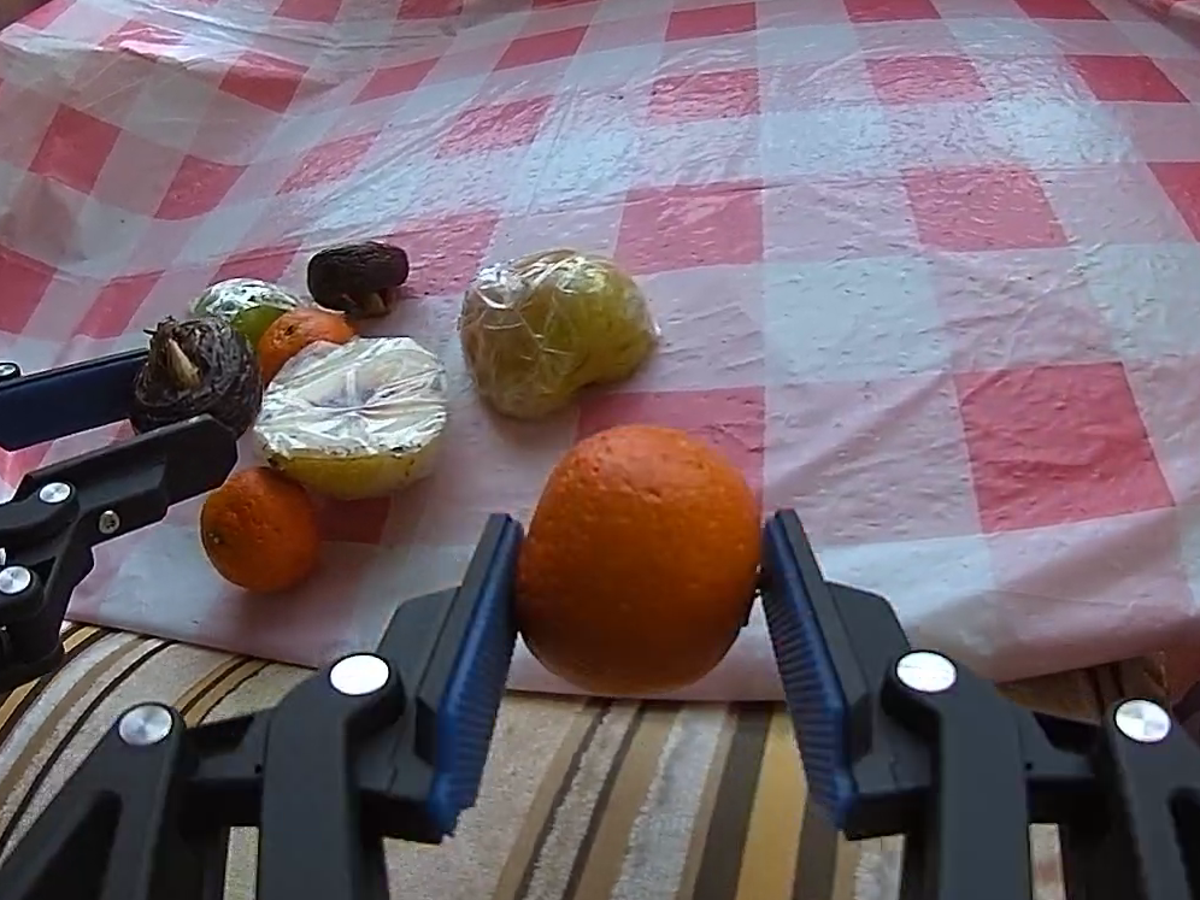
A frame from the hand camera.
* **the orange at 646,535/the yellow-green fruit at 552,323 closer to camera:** the orange
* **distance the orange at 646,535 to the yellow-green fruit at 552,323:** 5.0 inches
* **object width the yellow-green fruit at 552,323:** 2.3 inches
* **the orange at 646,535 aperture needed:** 1.4 inches
